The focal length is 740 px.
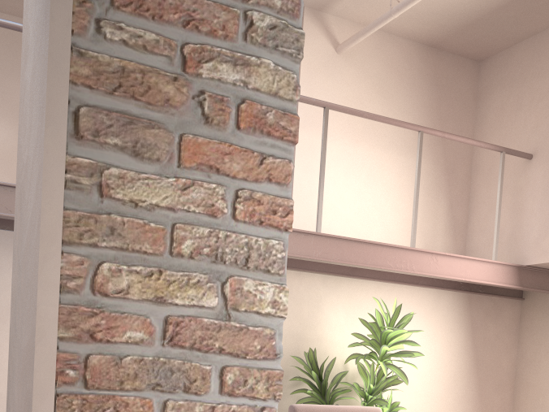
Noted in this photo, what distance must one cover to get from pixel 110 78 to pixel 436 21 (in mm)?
6009

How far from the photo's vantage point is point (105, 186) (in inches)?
50.3

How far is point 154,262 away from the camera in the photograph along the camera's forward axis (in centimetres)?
130

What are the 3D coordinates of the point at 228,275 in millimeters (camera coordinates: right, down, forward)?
(-83, 123, 1352)

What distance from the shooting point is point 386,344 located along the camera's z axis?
590 cm

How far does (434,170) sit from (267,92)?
600 centimetres

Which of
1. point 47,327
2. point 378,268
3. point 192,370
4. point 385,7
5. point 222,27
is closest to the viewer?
point 47,327

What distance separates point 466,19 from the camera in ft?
22.5

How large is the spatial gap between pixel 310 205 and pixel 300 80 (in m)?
1.03

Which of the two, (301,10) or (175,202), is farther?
(301,10)

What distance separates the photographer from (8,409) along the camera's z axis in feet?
4.78

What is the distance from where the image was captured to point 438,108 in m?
7.37

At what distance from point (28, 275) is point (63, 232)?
14cm

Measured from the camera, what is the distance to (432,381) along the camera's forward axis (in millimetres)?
6787

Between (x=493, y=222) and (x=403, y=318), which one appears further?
(x=493, y=222)

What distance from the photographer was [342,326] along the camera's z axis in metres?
6.46

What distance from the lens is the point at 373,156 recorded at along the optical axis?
697 cm

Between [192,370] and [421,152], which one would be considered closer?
[192,370]

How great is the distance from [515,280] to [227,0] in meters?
5.57

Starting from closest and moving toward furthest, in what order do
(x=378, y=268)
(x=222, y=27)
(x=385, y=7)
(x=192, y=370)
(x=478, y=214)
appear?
(x=192, y=370), (x=222, y=27), (x=378, y=268), (x=385, y=7), (x=478, y=214)

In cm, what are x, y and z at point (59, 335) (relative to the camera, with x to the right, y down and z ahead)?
(-35, 21, 120)

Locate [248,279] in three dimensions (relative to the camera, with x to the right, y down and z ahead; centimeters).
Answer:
(-5, 13, 136)

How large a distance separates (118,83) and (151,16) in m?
0.13
